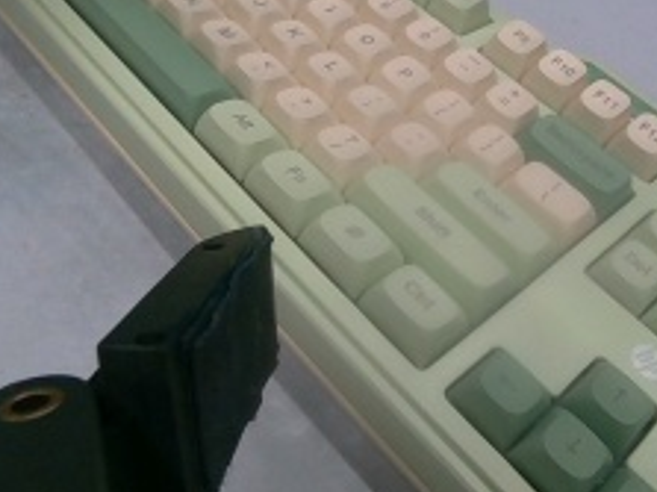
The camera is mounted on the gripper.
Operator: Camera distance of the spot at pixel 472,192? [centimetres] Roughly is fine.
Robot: 17
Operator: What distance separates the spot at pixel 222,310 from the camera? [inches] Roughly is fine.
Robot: 3
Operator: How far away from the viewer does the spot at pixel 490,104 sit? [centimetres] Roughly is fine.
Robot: 20
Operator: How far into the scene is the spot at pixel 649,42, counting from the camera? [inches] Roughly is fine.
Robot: 12
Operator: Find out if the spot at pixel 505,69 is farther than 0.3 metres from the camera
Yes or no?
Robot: no
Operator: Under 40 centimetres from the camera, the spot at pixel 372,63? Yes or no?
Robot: yes
